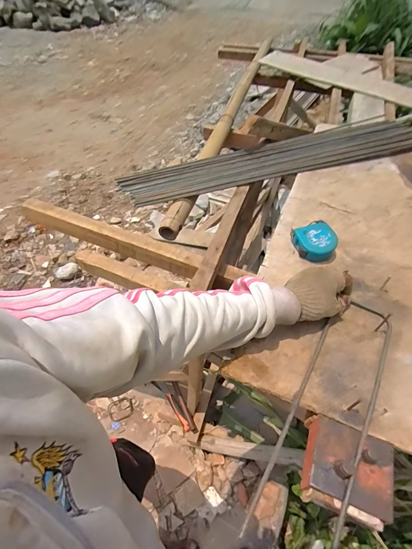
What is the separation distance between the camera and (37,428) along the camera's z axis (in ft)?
0.63

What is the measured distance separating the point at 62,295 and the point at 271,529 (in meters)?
1.30

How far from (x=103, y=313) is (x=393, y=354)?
463 millimetres

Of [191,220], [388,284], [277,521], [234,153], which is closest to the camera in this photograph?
[388,284]

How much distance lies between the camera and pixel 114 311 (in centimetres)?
30.9

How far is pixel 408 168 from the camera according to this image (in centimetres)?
87.7

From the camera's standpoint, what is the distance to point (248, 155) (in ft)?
3.00

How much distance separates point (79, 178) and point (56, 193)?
0.24 meters

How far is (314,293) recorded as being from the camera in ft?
1.56

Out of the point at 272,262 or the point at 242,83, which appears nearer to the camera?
the point at 272,262

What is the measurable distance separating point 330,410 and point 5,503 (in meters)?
0.42

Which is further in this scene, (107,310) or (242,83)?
(242,83)

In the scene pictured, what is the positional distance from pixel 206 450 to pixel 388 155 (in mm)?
1259

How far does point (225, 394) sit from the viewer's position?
1.41 metres

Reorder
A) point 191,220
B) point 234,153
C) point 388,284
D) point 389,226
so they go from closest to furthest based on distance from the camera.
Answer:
point 388,284, point 389,226, point 234,153, point 191,220

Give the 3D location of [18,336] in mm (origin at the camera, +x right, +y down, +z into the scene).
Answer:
(-129, 43, 207)

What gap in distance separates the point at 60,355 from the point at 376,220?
28.78 inches

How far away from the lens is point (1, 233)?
2.03m

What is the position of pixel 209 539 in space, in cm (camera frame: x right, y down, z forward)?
(1.1, 97.0, 108.4)

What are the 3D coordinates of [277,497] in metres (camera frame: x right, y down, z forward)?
(0.280, 0.879, 1.167)

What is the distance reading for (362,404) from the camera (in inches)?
17.33

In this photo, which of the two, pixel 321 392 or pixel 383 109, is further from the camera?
pixel 383 109

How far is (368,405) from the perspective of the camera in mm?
436
